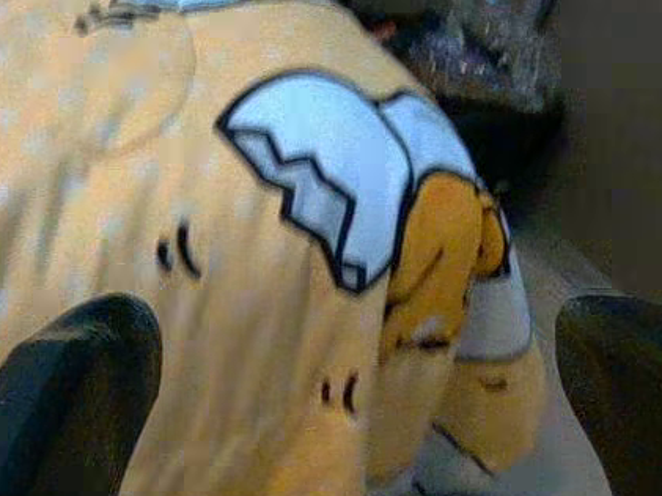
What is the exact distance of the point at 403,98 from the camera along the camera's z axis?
0.38 metres

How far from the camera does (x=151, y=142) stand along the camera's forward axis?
0.942 feet

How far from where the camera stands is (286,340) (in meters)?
0.32

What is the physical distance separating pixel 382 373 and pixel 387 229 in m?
0.10

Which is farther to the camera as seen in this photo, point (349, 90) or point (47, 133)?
point (349, 90)

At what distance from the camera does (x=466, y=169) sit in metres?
0.39

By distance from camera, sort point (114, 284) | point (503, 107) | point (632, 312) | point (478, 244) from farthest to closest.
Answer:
1. point (503, 107)
2. point (478, 244)
3. point (114, 284)
4. point (632, 312)

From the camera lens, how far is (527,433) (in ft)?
1.79

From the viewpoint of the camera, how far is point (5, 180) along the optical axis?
258 mm

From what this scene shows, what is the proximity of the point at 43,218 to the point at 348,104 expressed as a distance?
0.534ft

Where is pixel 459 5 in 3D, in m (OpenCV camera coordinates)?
(0.213, -0.402, 1.074)

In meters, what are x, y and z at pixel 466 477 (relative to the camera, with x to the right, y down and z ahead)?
(0.123, 0.210, 0.586)

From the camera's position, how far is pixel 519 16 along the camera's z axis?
1049 mm

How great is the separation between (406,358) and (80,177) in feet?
0.71

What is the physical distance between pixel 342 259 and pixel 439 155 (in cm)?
9.9

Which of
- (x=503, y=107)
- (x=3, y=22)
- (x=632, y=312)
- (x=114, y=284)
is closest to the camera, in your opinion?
(x=632, y=312)

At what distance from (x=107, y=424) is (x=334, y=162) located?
0.813 feet

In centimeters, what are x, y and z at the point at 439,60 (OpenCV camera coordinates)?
(17.4, -30.2, 104.2)

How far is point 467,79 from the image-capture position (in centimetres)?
100.7

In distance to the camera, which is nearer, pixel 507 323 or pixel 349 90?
pixel 349 90

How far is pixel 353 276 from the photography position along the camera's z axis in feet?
1.05

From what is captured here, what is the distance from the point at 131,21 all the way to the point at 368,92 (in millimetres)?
132
